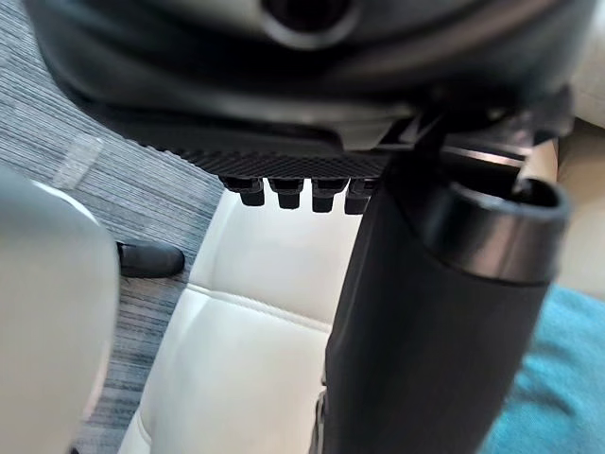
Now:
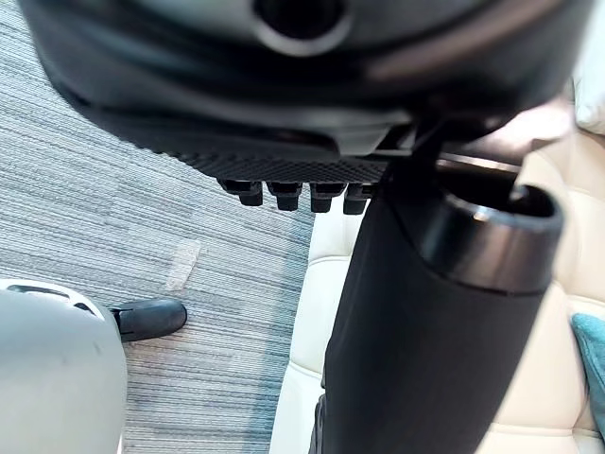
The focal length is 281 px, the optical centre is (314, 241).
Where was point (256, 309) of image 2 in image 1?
[164, 230]
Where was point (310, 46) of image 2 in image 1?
moved
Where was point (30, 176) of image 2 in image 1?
out of view
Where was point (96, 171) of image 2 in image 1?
out of view
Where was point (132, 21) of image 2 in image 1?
on the gripper
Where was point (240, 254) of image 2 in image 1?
[152, 167]
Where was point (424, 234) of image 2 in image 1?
on the gripper
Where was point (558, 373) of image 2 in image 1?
hidden
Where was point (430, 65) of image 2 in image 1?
on the gripper
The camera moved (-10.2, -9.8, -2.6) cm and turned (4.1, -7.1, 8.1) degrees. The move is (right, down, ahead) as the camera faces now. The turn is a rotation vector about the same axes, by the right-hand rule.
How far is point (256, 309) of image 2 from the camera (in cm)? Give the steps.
In image 1: (164, 230)
Lens distortion: small
Corrected for the turn = (164, 230) rotated by (-4.1, 7.1, -8.1) degrees = (207, 268)
Disparity in x = 207 - 256 = -49 px
Pixels from centre = 207 - 314 = -107 px
Depth = (focal length * move right - pixels from centre * move ahead) / disparity = (281 * (-10.2) - (-107) * (-2.6)) / (-49) = (-2866.2 - 278.2) / (-49) = -3144.4 / (-49) = 64.2 cm
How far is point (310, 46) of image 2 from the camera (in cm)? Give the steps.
In image 1: it moved, so can't triangulate
Depth: about 4.2 cm
